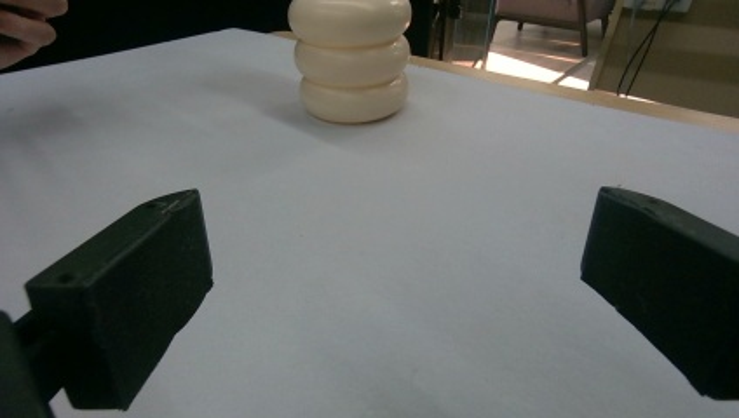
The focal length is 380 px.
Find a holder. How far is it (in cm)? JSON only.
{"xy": [351, 58], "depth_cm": 30.4}
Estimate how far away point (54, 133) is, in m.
0.341
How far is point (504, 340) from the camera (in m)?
0.160
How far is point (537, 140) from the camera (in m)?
0.305
